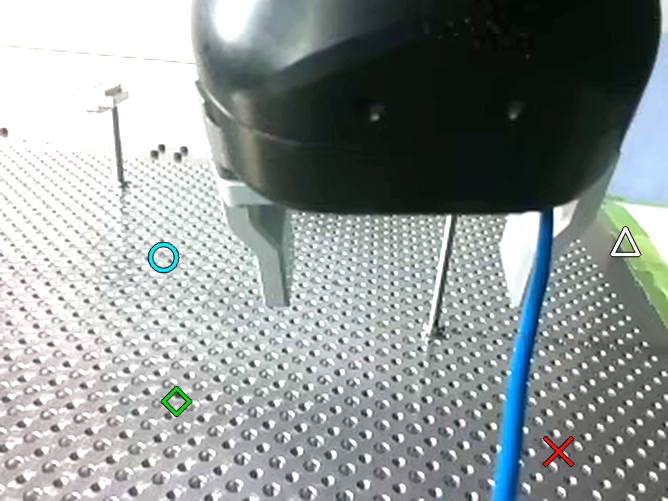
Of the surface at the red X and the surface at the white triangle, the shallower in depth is the surface at the red X.
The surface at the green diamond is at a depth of 39.9 cm.
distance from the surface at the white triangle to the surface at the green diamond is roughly 52.7 cm
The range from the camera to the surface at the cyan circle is 57.5 cm.
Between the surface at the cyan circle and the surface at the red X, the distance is 36.7 cm.
